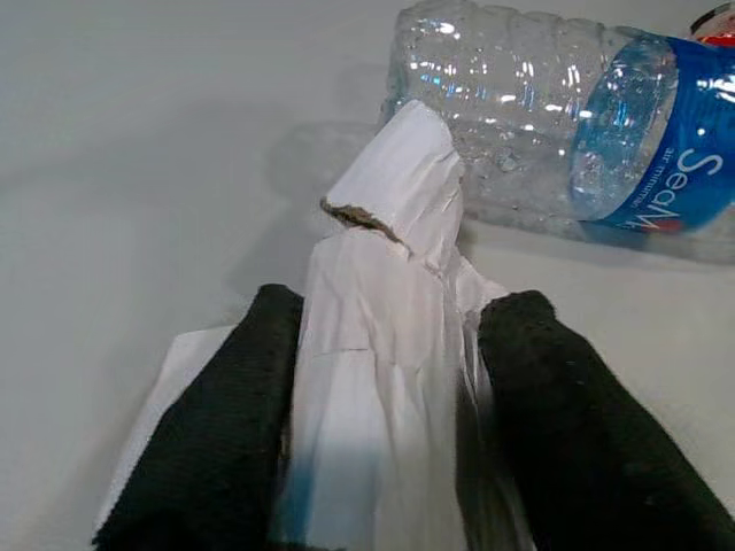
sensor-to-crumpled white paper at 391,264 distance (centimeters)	8.7
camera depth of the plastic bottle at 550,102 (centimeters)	12.0
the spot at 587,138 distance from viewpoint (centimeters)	12.0
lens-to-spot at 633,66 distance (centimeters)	11.7
